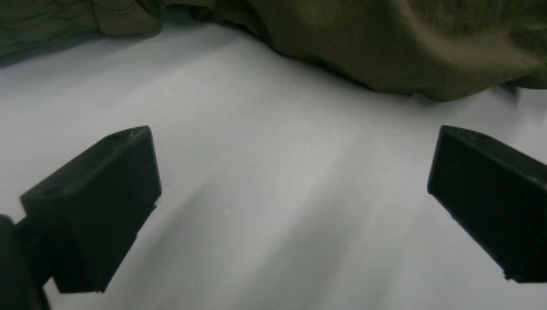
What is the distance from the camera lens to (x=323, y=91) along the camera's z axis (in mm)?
157

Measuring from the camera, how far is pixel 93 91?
0.416 feet

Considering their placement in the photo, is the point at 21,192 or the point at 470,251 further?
the point at 470,251

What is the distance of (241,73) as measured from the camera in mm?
150

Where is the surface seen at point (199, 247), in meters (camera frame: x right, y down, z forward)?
(-0.027, 0.033, 0.108)

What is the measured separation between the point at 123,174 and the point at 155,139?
5.4 cm

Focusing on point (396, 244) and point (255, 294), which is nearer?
point (255, 294)

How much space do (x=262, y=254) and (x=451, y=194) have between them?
67 mm

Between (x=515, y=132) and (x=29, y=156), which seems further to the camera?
(x=515, y=132)

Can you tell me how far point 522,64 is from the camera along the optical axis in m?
0.16

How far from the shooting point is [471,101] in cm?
18.2

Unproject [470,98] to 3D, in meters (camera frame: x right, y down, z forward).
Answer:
(0.123, -0.035, 0.183)

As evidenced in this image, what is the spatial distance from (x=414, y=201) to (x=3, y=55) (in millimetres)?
188

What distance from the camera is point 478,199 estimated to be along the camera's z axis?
7.1 centimetres

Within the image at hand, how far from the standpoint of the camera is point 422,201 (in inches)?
5.48

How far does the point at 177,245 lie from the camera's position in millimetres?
106

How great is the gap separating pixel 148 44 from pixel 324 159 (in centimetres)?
10.0
